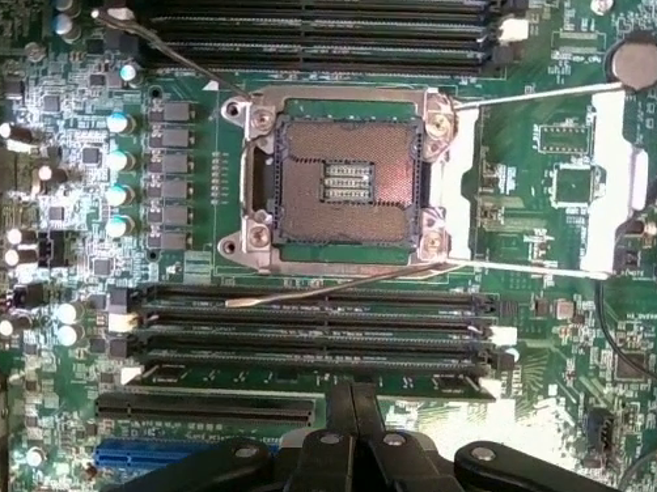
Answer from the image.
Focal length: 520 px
The camera's distance to the surface at <500, 123> comes out to 21.0 cm.
From where the picture was taken, the surface at <569, 237> is about 21.3 cm away.
The segment joining the surface at <569, 237> and the surface at <615, 285> has a length of 2.8 cm.
Seen from the camera, the surface at <518, 219> lies at a depth of 21.2 cm.
The estimated depth of the surface at <615, 285> from the camera is 21.3 cm.
From where the picture was taken, the surface at <280, 319> is about 20.7 cm away.
Relative to the camera, the surface at <159, 251> sits at a depth of 21.1 cm.
